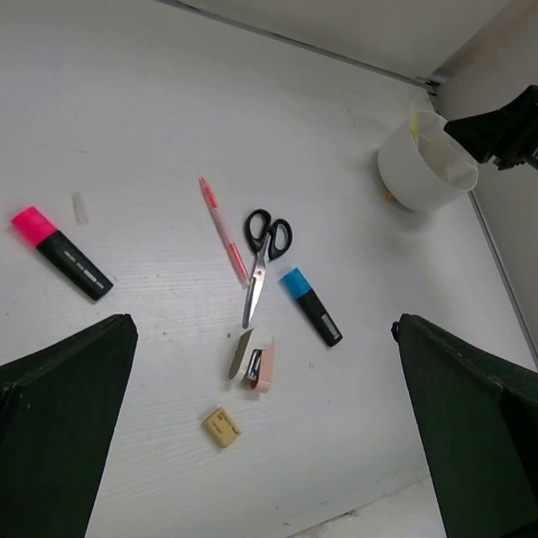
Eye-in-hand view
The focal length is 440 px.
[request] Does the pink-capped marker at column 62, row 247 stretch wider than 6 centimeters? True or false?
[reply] false
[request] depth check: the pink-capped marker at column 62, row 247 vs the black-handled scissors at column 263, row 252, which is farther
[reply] the black-handled scissors
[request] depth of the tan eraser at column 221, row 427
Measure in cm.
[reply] approximately 42.1 centimeters
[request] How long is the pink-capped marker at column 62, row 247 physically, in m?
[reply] approximately 0.105 meters
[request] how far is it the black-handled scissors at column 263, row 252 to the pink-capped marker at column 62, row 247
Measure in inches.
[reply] approximately 8.8 inches
